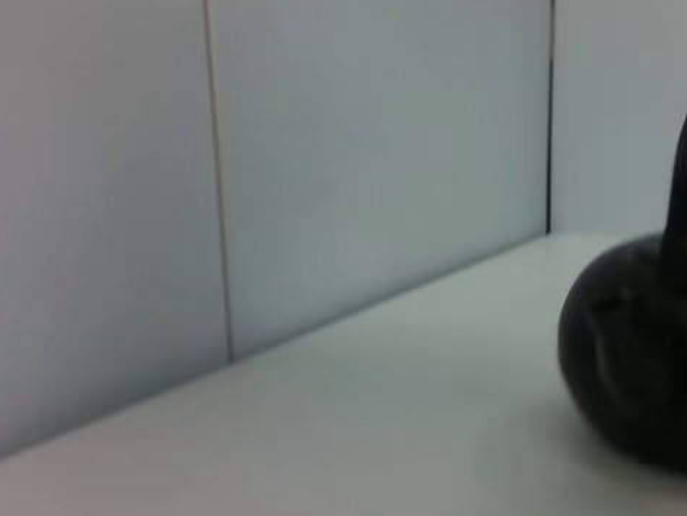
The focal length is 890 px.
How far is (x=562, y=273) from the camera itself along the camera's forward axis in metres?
0.72

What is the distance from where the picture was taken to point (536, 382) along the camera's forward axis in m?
0.49

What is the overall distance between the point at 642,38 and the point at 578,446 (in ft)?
1.57

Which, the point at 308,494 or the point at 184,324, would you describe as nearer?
the point at 308,494

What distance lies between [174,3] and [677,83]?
18.39 inches

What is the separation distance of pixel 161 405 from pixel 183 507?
4.62 inches

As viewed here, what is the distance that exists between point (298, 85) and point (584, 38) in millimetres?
351

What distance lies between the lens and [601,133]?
2.676 feet

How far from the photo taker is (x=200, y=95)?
0.51m

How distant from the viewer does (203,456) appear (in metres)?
0.43

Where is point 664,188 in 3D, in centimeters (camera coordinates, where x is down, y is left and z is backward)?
(-6.2, -28.5, -79.3)

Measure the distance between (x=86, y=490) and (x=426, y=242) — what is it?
14.83 inches

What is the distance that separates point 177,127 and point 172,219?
5.2 cm

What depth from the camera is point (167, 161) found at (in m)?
0.50

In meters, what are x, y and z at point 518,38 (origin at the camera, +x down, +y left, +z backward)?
(-0.192, -0.153, -0.777)

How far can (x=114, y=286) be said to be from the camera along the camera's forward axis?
48.4 centimetres

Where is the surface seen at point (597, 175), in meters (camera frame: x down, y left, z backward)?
(-0.077, -0.236, -0.827)

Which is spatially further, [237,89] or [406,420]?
[237,89]

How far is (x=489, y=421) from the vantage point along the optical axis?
44.4 centimetres

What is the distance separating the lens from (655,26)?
2.507 feet

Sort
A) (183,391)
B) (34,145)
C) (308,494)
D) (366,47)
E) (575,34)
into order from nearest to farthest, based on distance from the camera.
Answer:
1. (308,494)
2. (34,145)
3. (183,391)
4. (366,47)
5. (575,34)

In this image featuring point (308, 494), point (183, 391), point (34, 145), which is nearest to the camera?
point (308, 494)

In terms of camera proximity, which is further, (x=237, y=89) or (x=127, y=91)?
(x=237, y=89)
